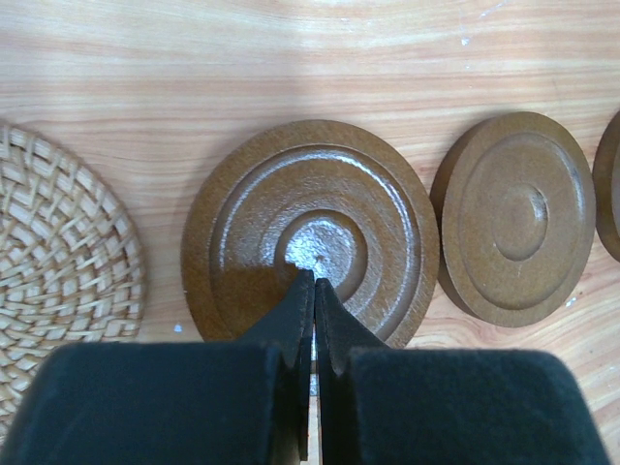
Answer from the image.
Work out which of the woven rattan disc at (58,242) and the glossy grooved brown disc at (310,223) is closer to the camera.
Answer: woven rattan disc
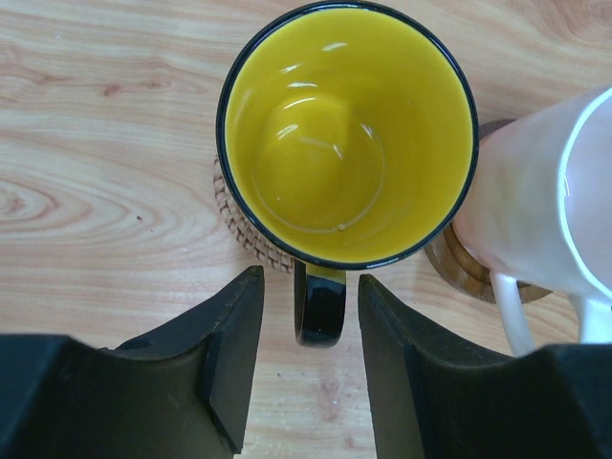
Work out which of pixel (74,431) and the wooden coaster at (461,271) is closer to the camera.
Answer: pixel (74,431)
